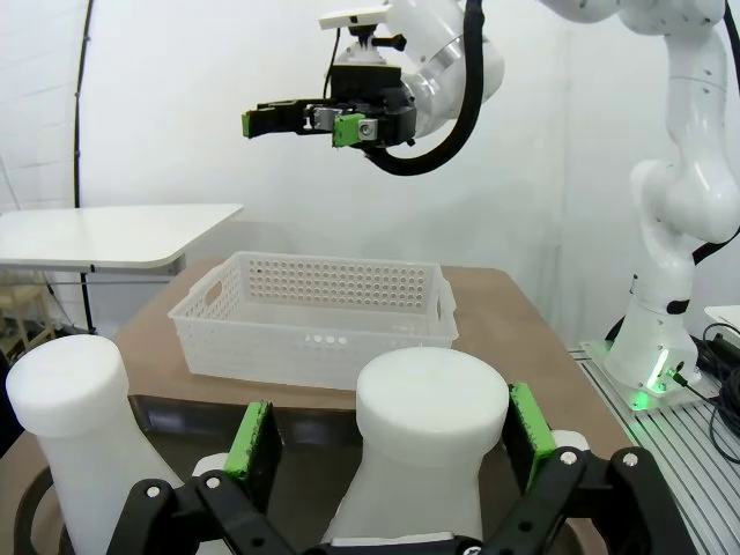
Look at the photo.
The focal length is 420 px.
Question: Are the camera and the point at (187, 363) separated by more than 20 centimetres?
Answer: yep

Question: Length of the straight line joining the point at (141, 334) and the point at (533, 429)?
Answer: 49.6 centimetres

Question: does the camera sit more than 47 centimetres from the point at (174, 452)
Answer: nope

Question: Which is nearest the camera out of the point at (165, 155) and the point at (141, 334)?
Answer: the point at (141, 334)

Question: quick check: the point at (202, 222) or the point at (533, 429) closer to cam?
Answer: the point at (533, 429)

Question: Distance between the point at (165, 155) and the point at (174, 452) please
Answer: 141.8 centimetres

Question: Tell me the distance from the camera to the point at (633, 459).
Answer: 8.6 centimetres

